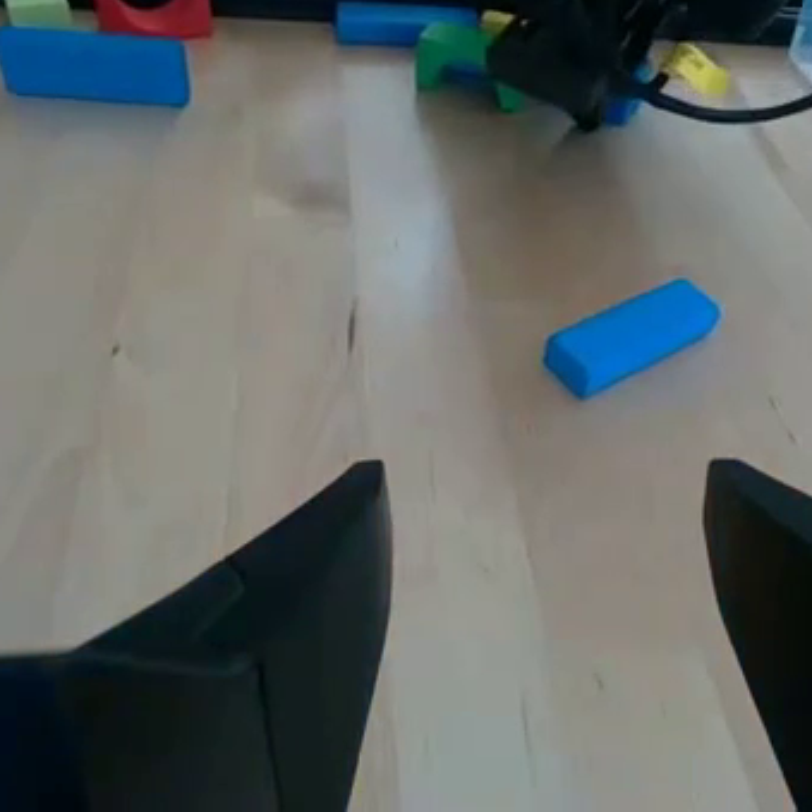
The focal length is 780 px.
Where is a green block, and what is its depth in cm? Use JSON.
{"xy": [49, 1], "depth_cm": 41.9}
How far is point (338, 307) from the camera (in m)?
0.319
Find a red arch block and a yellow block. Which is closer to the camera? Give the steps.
Red arch block: at (180, 20), depth ~ 45.6 cm
Yellow block: at (693, 68), depth ~ 50.6 cm
Comparison: 45.6 < 50.6
Answer: red arch block
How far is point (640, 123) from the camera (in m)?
0.460
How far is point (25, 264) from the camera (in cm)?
31.5
